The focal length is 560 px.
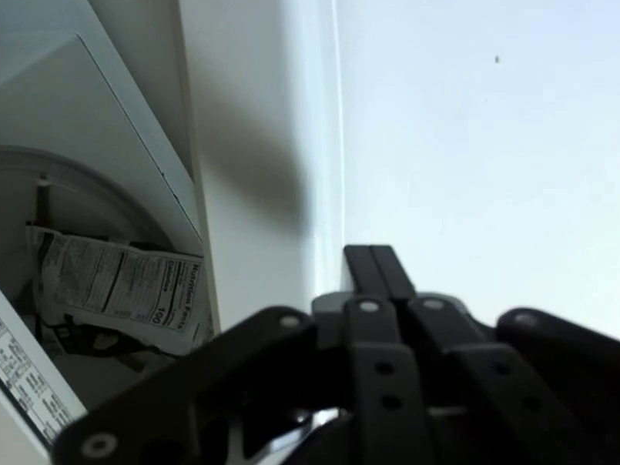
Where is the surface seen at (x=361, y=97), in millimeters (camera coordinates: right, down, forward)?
(41, -110, 465)

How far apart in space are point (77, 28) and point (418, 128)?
277 mm

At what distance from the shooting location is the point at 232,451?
0.11 meters

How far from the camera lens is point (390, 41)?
44.6 cm

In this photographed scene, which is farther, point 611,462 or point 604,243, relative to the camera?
point 604,243

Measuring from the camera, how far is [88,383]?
0.48m

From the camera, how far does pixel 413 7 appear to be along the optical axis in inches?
17.16

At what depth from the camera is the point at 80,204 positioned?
1.505 feet

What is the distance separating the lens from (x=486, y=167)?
477 millimetres

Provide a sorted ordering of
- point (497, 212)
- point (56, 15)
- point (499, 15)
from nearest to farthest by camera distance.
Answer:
point (56, 15)
point (499, 15)
point (497, 212)

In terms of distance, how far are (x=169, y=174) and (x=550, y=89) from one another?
0.999 ft

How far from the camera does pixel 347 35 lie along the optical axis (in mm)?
446

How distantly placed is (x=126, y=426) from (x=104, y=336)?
1.207 feet

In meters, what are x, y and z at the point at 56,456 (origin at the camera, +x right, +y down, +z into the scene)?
(-0.037, 0.033, 0.081)

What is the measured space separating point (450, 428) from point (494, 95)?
404 mm

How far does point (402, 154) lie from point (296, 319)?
1.230 ft

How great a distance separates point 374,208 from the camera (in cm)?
49.9

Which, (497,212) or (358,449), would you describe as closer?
(358,449)

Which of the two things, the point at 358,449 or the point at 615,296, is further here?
the point at 615,296

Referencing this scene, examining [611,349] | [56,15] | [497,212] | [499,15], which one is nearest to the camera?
[611,349]

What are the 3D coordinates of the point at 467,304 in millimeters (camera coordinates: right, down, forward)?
(141, 65, 525)

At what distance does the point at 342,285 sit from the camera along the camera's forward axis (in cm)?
15.6

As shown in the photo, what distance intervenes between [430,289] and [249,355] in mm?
432
